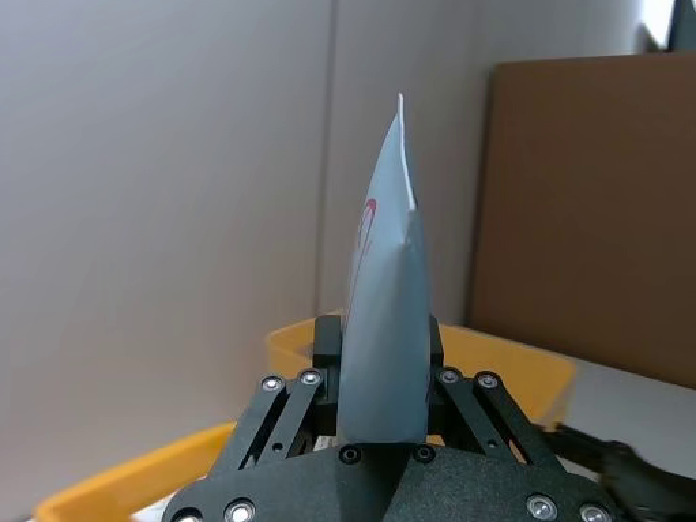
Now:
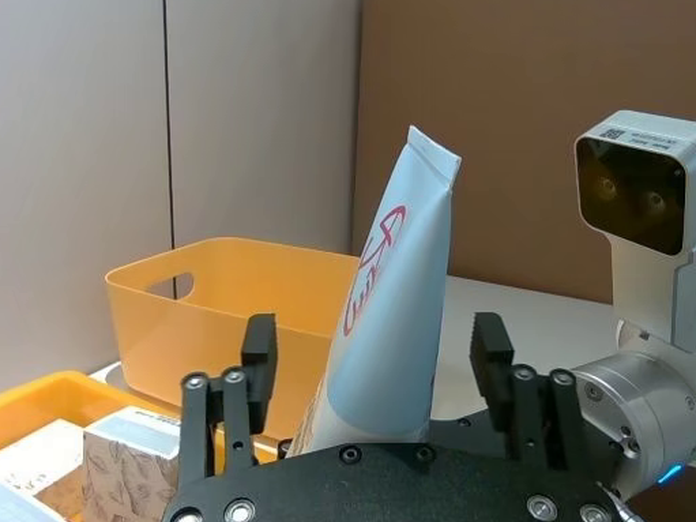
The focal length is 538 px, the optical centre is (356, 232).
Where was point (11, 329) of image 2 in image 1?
[188, 378]
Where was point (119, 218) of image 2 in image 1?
[276, 286]
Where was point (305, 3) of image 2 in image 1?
[442, 93]
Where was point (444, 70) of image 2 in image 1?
[571, 155]
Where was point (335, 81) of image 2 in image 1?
[463, 161]
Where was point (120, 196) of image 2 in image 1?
[279, 267]
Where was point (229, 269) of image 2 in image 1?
hidden
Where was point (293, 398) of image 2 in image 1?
hidden
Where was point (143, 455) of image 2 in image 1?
hidden
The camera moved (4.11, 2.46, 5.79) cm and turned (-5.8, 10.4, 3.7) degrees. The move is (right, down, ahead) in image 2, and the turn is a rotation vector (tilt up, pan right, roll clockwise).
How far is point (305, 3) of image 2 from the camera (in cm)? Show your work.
In image 1: (442, 93)
Lens distortion: small
With the camera's turn undone = (442, 93) rotated by (5.8, -10.4, -3.7) degrees = (334, 33)
Shift in y = 33 - 3 = 30 px
Pixels from centre = 33 - 232 = -199 px
Depth = (focal length × move down - pixels from centre × move ahead) / shift = (538 × 2.46 - (-199) × 5.79) / 30 = (1323.48 - (-1152.21)) / 30 = 2475.69 / 30 = 82.5 cm
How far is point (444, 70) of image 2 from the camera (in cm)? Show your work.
In image 1: (571, 155)
Lens distortion: small
With the camera's turn undone = (571, 155) rotated by (5.8, -10.4, -3.7) degrees = (461, 94)
Shift in y = 94 - 70 = 24 px
Pixels from centre = 94 - 232 = -138 px
Depth = (focal length × move down - pixels from centre × move ahead) / shift = (538 × 2.46 - (-138) × 5.79) / 24 = (1323.48 - (-799.02)) / 24 = 2122.5 / 24 = 88.4 cm
